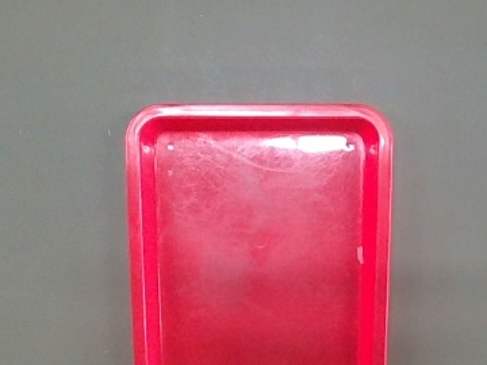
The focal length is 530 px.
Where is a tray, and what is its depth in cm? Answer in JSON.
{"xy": [259, 203], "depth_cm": 55.2}
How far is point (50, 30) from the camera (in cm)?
52.9
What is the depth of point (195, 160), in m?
0.546
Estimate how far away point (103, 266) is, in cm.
56.4
